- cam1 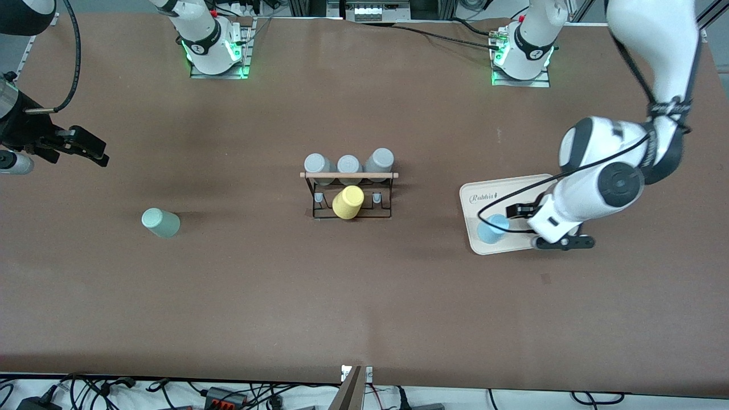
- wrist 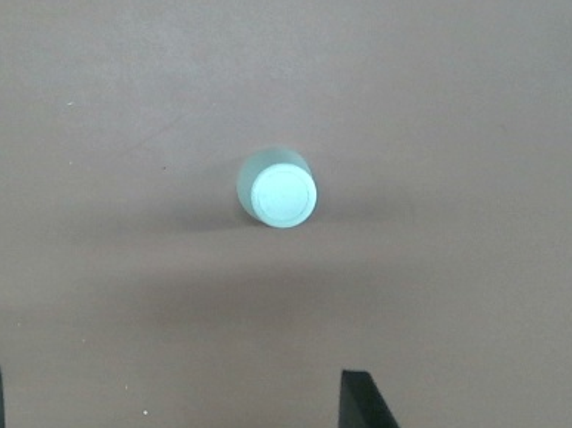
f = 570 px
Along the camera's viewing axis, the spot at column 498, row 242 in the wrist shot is six hundred sixteen millimetres out.
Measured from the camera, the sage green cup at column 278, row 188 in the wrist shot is four hundred ninety-one millimetres away.
